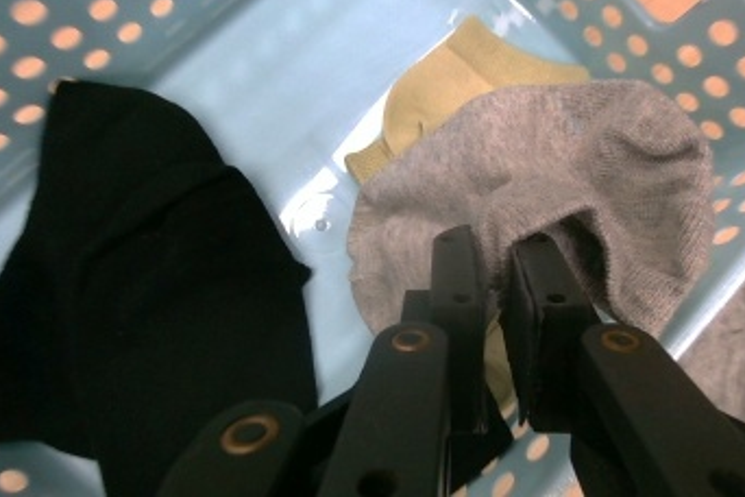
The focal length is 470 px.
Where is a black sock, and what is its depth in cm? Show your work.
Pixel: (123, 269)
Endpoints: (11, 255), (311, 354)
Span in pixels = sqrt((311 - 11)**2 + (354 - 255)**2) = 316 px
Real span ~ 11.4 cm
Depth = focal length * real span / span in pixels = 470 * 11.4 / 316 = 17.0 cm
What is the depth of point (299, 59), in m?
0.197
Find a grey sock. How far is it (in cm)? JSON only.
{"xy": [550, 182], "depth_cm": 12.1}
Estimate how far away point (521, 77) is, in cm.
20.8
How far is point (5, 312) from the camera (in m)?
0.167
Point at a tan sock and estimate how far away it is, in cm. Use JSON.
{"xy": [462, 86], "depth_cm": 20.5}
